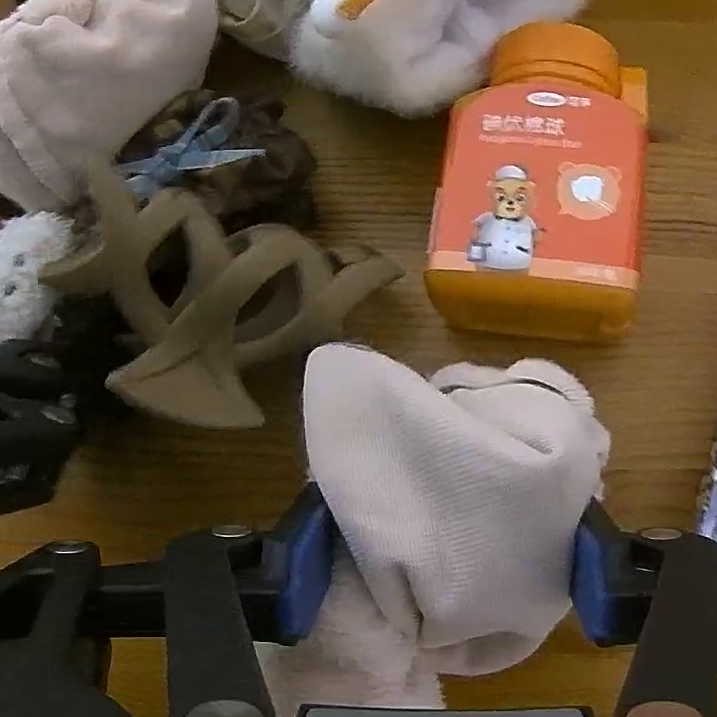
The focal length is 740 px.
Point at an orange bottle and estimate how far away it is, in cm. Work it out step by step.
Location: (534, 248)
Opposite edges: (443, 167), (642, 191)
Size in pixels = √((642 - 443)² + (191 - 167)²) = 200 px
Real size ≈ 4.6 cm
Distance from the camera = focal length · real size / size in pixels = 740 · 4.6 / 200 = 17.0 cm
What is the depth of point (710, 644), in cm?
6.8
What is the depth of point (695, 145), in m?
0.197
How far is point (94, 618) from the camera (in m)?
0.077
